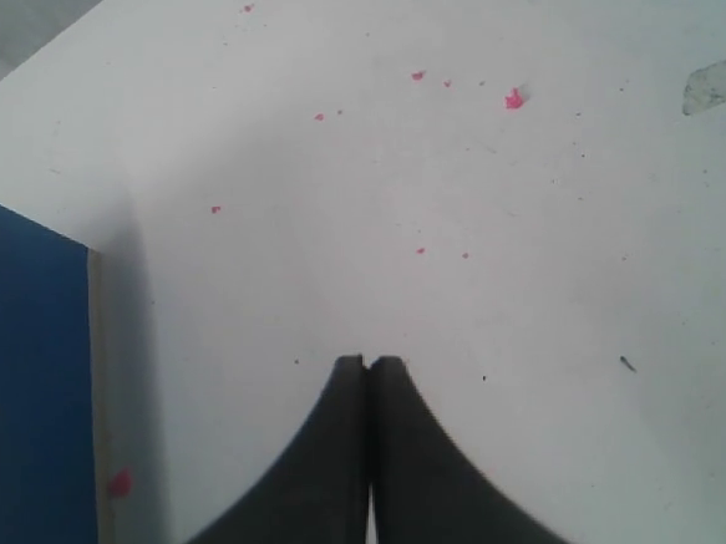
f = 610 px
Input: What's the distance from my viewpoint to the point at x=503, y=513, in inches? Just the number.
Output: 2.8
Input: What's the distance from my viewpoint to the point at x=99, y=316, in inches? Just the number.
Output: 14.3
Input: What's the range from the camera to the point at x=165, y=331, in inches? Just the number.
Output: 13.4
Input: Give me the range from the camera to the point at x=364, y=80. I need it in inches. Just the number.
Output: 13.9
